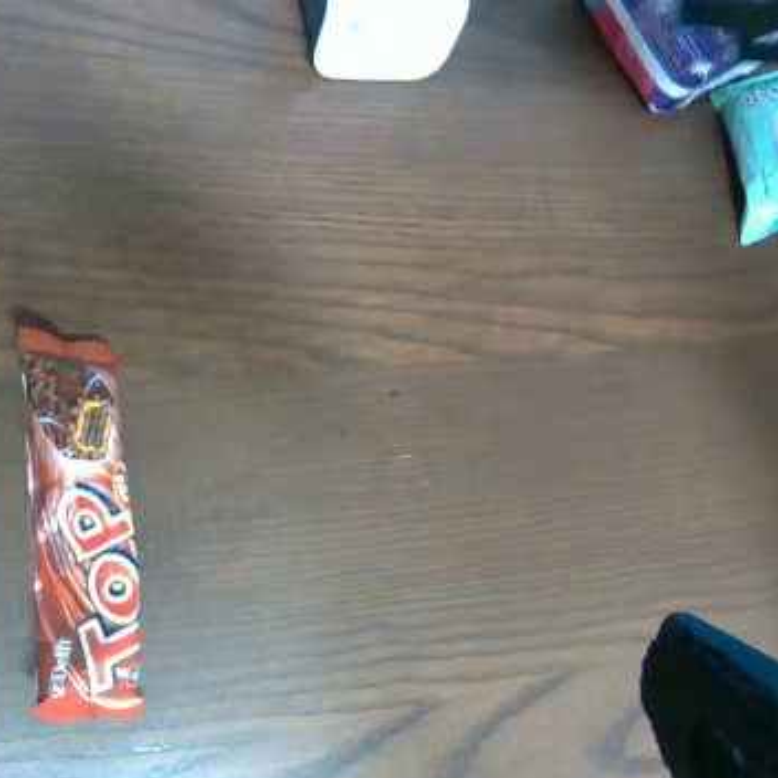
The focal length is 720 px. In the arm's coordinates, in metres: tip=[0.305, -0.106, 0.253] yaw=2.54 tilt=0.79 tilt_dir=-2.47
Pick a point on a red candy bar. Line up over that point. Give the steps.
Red candy bar: at (82, 527)
Where the gripper would land: (133, 625)
Gap right in the picture ≈ -0.026 m
Gap up in the picture ≈ 0.042 m
Picture right, in the arm's axes = (cos(yaw), sin(yaw)) = (cos(2.54), sin(2.54)) = (-0.824, 0.566)
Picture up, in the arm's axes = (-sin(yaw), cos(yaw)) = (-0.566, -0.824)
Move = gap right × picture right + gap up × picture up = -0.026 × (-0.824, 0.566) + 0.042 × (-0.566, -0.824) = (-0.002, -0.049) m
Goal = tip + move = (0.305, -0.106) + (-0.002, -0.049) = (0.303, -0.155) m
Length of the move = √((-0.002)² + (-0.049)²) = 0.049 m
Lined up before moving (within 0.02 m)? 0.049 ≥ 0.02, so no
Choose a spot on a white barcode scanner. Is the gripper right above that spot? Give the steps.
White barcode scanner: at (379, 40)
Where the gripper would land: (133, 625)
Gap right in the picture ≈ 0.116 m
Gap up in the picture ≈ 0.329 m
Picture right, in the arm's axes = (cos(yaw), sin(yaw)) = (cos(2.54), sin(2.54)) = (-0.824, 0.566)
Picture up, in the arm's axes = (-sin(yaw), cos(yaw)) = (-0.566, -0.824)
Move = gap right × picture right + gap up × picture up = 0.116 × (-0.824, 0.566) + 0.329 × (-0.566, -0.824) = (-0.282, -0.205) m
Goal = tip + move = (0.305, -0.106) + (-0.282, -0.205) = (0.023, -0.311) m
Length of the move = √((-0.282)² + (-0.205)²) = 0.349 m
Lined up (within 0.02 m)? 0.349 ≥ 0.02, so no
